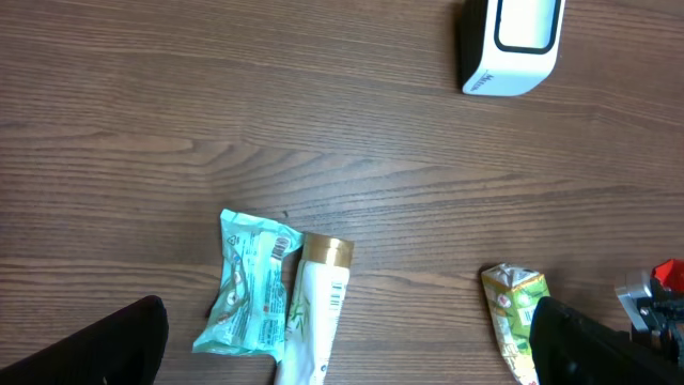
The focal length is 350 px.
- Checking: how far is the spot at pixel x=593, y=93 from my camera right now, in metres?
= 0.448
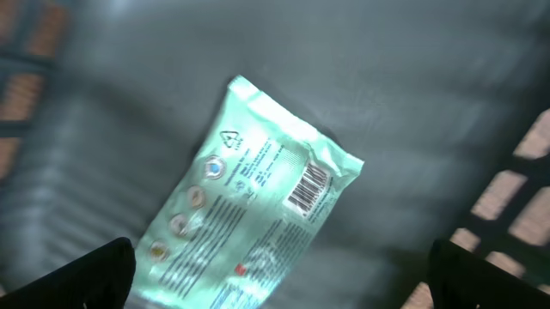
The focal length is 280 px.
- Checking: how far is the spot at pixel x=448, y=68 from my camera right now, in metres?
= 0.151
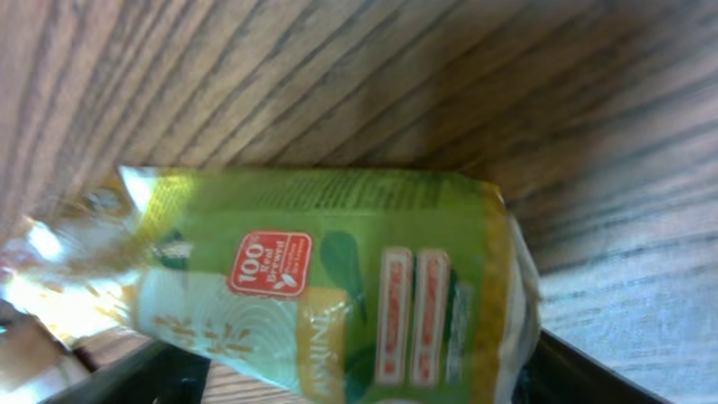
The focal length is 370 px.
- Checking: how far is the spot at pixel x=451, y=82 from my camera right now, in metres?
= 0.086
